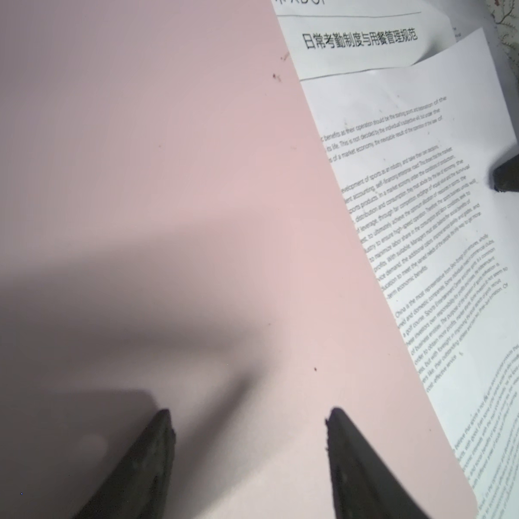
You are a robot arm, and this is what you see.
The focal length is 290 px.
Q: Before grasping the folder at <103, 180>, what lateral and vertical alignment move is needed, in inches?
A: Left by 1.8 in / up by 2.6 in
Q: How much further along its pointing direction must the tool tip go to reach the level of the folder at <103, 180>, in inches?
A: 1.3 in
